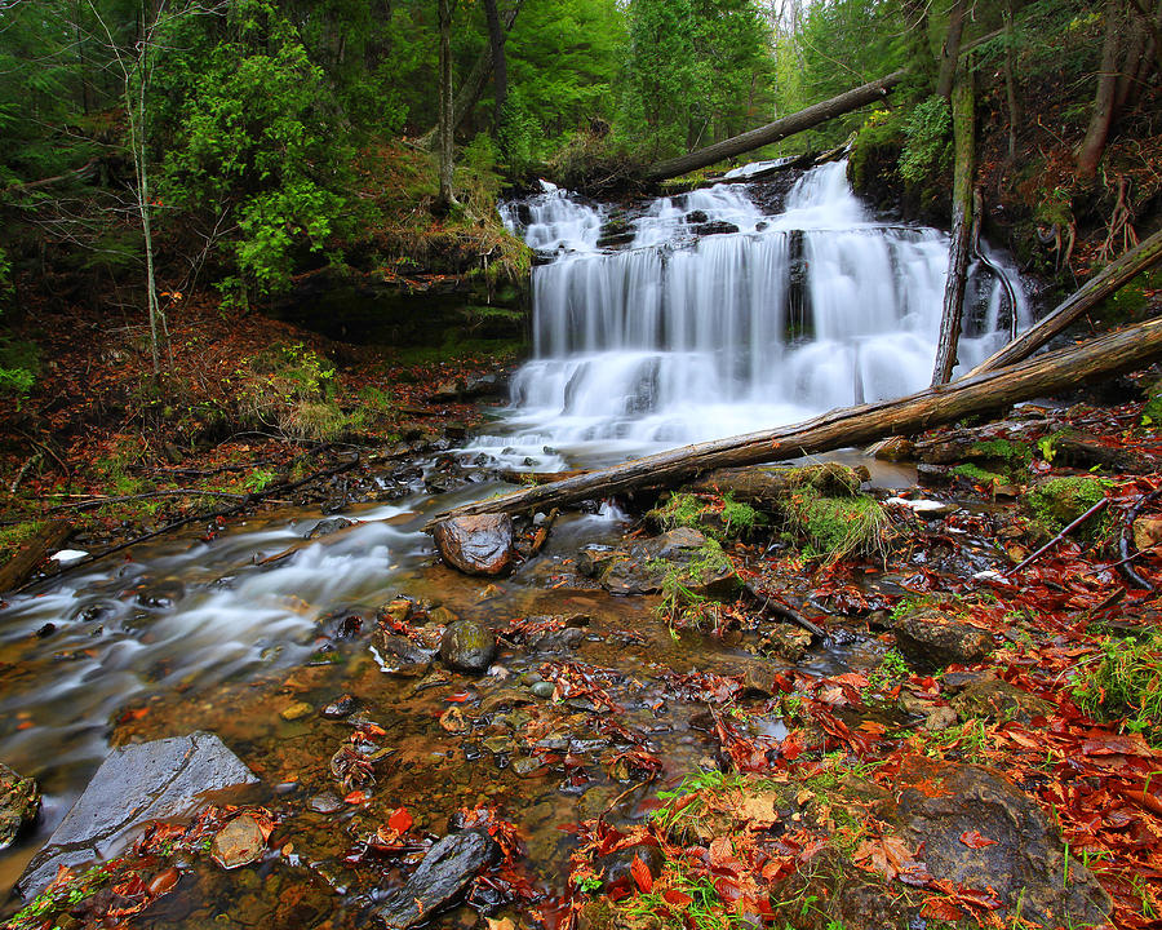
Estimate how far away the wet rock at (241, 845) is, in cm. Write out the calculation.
Opposite edges: (214, 860), (261, 827)
Physical size ≈ 24.4 cm
Size in pixels = √((261 − 214)² + (860 − 827)²) = 57 px
Focal length ≈ 560 px
Depth = focal length × physical size / size in pixels = 560 × 24.4 / 57 = 239.7 cm
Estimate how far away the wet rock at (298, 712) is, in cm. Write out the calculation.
Opposite edges: (281, 716), (311, 704)
Physical size ≈ 19.8 cm
Size in pixels = √((311 − 281)² + (716 − 704)²) = 32 px
Depth = focal length × physical size / size in pixels = 560 × 19.8 / 32 = 346.5 cm
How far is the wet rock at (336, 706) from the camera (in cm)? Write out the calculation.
Opposite edges: (325, 717), (356, 699)
Physical size ≈ 21.6 cm
Size in pixels = √((356 − 325)² + (717 − 699)²) = 36 px
Depth = focal length × physical size / size in pixels = 560 × 21.6 / 36 = 336.0 cm
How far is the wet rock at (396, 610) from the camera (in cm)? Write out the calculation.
Opposite edges: (382, 609), (414, 609)
Physical size ≈ 25.2 cm
Size in pixels = 414 − 382 = 32 px
Depth = focal length × physical size / size in pixels = 560 × 25.2 / 32 = 441.0 cm
